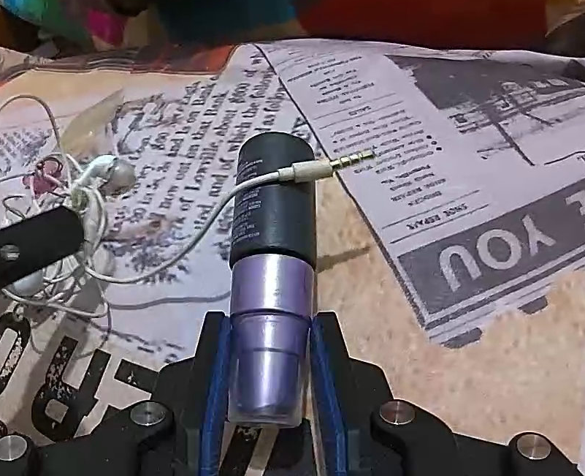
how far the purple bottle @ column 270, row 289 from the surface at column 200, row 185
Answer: It comes to 91 mm.
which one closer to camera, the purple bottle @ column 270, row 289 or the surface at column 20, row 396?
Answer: It's the purple bottle @ column 270, row 289.
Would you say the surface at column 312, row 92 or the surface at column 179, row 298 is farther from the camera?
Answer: I think the surface at column 312, row 92.
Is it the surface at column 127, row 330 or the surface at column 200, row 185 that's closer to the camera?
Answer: It's the surface at column 127, row 330.
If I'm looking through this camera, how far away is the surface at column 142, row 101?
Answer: The depth is 240 mm.
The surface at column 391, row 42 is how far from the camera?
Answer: I'd say 286 mm.
